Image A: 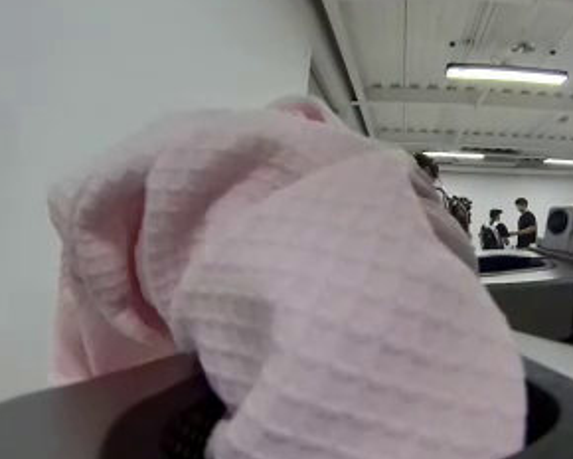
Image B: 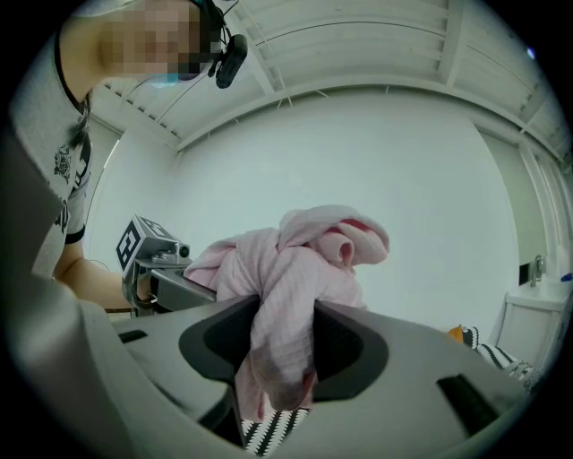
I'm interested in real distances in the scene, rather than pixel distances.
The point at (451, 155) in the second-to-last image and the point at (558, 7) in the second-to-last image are 1.87m apart.
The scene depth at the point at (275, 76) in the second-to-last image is 1.46m.
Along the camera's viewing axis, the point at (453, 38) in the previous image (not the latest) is 2.01m out.
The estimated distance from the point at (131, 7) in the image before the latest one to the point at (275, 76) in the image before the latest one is 0.92m.
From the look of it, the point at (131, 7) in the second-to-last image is 0.65m from the camera.
